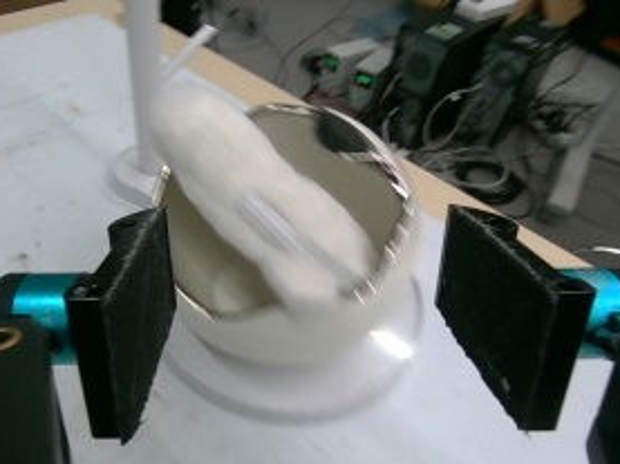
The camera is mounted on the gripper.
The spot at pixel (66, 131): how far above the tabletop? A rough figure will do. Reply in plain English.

It's 0 mm up.

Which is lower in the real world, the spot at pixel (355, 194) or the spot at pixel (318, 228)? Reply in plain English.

The spot at pixel (355, 194) is lower.

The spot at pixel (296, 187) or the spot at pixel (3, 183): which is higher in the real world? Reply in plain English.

It's the spot at pixel (296, 187).

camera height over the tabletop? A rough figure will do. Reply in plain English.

It's 241 mm up.

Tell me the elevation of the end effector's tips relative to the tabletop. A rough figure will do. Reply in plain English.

The drop is 154 mm.

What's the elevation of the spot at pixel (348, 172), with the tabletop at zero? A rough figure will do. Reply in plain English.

It's 100 mm up.

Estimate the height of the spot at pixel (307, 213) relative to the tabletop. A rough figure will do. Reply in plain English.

It's 121 mm up.

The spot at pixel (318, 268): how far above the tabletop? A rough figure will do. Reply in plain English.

Its height is 108 mm.

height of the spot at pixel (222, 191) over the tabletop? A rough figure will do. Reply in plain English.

It's 128 mm up.

